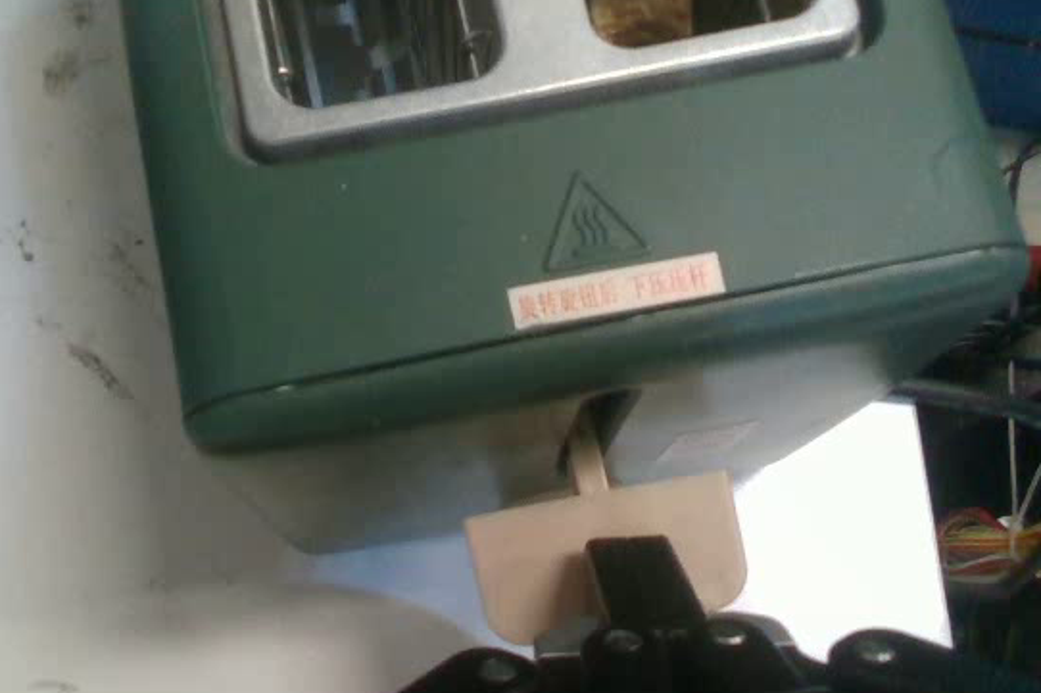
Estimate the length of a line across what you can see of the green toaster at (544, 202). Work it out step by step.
True span ~ 12.2 cm
Edge pixels: (162, 262), (986, 134)
Span in pixels = sqrt((986 - 162)**2 + (262 - 134)**2) = 834 px
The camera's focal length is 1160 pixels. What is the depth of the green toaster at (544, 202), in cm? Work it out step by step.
Depth = focal length * true span / span in pixels = 1160 * 12.2 / 834 = 17.0 cm
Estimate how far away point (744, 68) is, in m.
0.17
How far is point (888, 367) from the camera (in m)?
0.20
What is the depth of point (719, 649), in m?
0.14
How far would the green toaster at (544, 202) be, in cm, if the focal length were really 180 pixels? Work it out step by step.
Depth = focal length * true span / span in pixels = 180 * 12.2 / 834 = 2.6 cm
